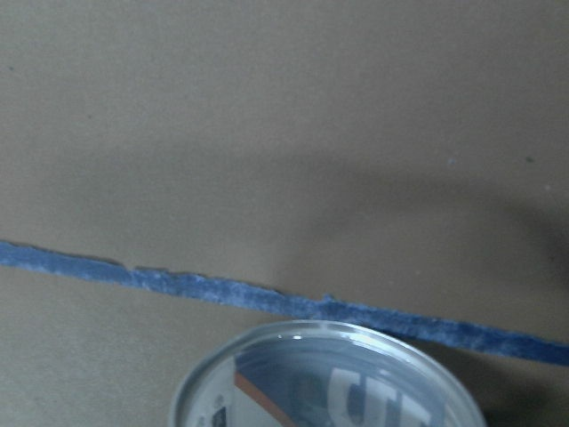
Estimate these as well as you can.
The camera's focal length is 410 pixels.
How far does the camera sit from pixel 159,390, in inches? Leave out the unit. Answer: 6.3
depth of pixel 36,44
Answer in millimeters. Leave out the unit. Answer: 121
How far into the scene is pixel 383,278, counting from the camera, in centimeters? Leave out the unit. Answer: 13.0
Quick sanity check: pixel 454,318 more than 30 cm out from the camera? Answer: no
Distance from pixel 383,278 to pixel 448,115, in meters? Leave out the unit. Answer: 0.052
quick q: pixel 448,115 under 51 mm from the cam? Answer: no
